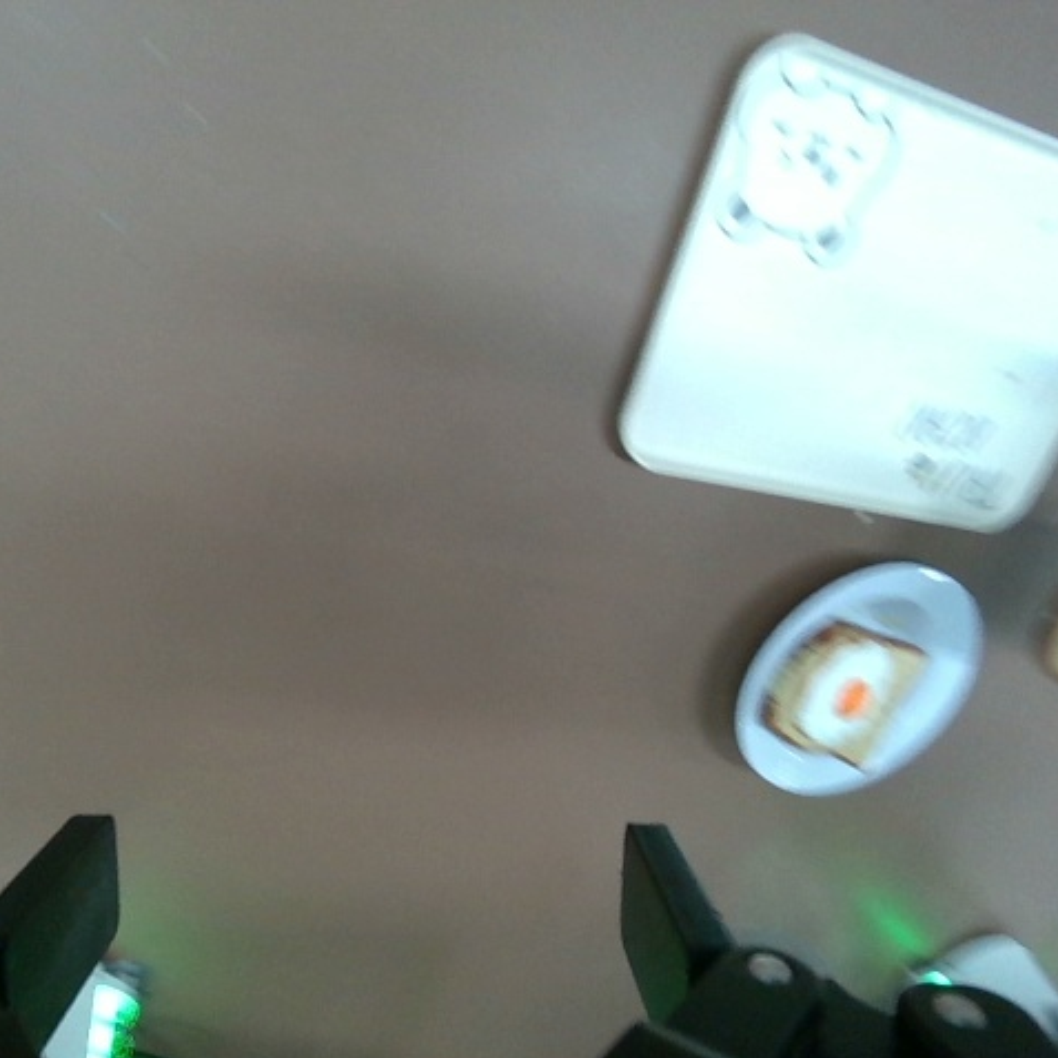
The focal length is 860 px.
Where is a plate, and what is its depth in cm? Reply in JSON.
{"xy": [903, 599], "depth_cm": 68.6}
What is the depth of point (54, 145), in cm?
43.1
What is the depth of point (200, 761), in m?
0.611
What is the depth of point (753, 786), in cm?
77.5
